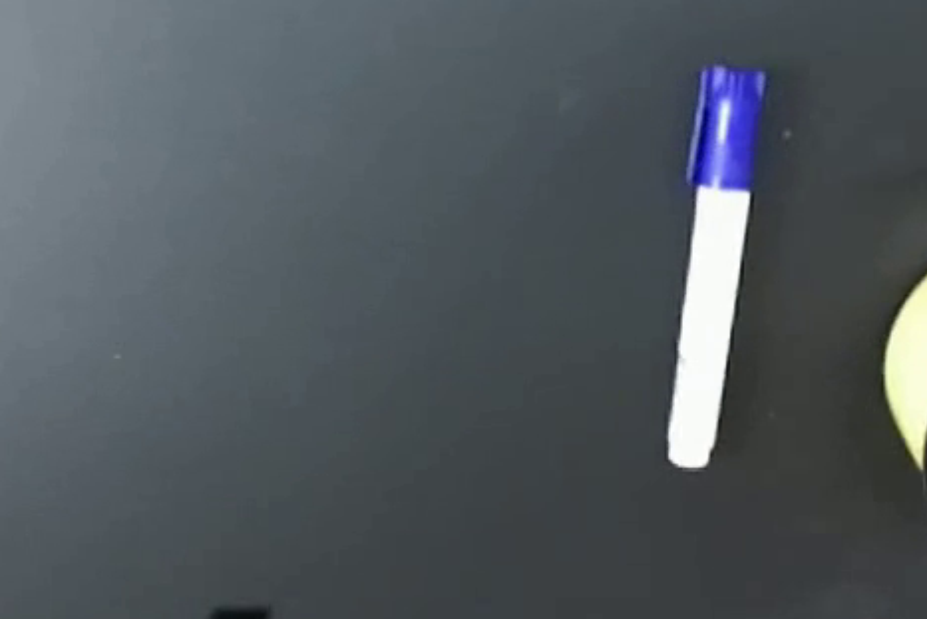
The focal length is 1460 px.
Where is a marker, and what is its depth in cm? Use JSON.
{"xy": [727, 90], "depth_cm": 45.0}
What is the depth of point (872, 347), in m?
0.492
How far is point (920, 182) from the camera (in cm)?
46.9
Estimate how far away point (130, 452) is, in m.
0.533
